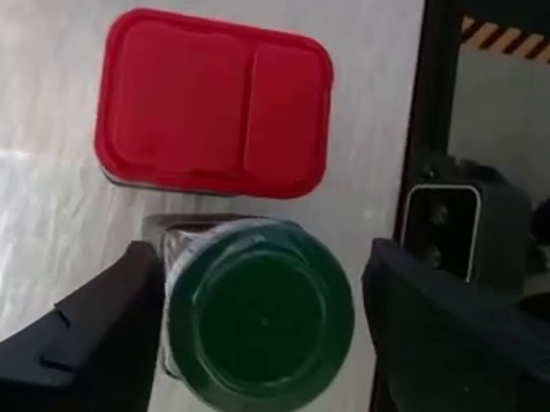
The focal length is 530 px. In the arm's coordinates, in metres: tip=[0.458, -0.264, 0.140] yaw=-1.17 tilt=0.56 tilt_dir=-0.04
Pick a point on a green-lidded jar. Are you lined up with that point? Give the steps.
Green-lidded jar: at (261, 294)
Going straight down, the gripper lands at: (260, 268)
Offset right in the picture ≈ 0.001 m
Offset up in the picture ≈ -0.006 m
Picture right, in the arm's axes = (cos(yaw), sin(yaw)) = (cos(-1.17), sin(-1.17)) = (0.390, -0.921)
Picture up, in the arm's axes = (-sin(yaw), cos(yaw)) = (0.921, 0.390)
Move = offset right × picture right + offset up × picture up = 0.001 × (0.390, -0.921) + (-0.006) × (0.921, 0.390) = (-0.005, -0.003) m
Target = tip + move = (0.458, -0.264) + (-0.005, -0.003) = (0.453, -0.267) m
Distance to move = √((-0.005)² + (-0.003)²) = 0.006 m
Lined up (within 0.02 m)? 0.006 < 0.02, so yes
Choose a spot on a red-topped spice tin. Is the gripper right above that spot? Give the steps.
Red-topped spice tin: at (214, 109)
Going straight down, the gripper lands at: (260, 268)
Offset right in the picture ≈ -0.004 m
Offset up in the picture ≈ 0.040 m
Picture right, in the arm's axes = (cos(yaw), sin(yaw)) = (cos(-1.17), sin(-1.17)) = (0.390, -0.921)
Picture up, in the arm's axes = (-sin(yaw), cos(yaw)) = (0.921, 0.390)
Move = offset right × picture right + offset up × picture up = -0.004 × (0.390, -0.921) + 0.040 × (0.921, 0.390) = (0.035, 0.019) m
Target = tip + move = (0.458, -0.264) + (0.035, 0.019) = (0.493, -0.245) m
Distance to move = √(0.035² + 0.019²) = 0.040 m
Lined up (within 0.02 m)? 0.040 ≥ 0.02, so no
